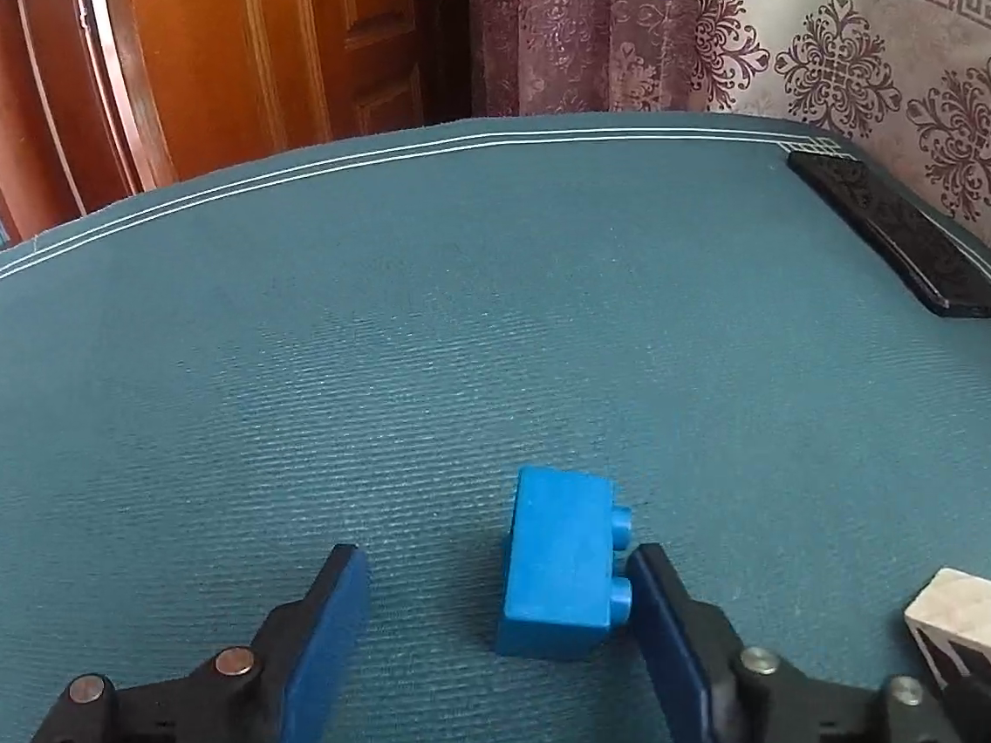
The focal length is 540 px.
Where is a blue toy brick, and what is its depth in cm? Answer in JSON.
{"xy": [561, 604], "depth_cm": 8.8}
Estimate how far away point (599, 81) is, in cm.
41.1
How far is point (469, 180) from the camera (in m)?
0.25
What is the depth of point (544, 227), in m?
0.22
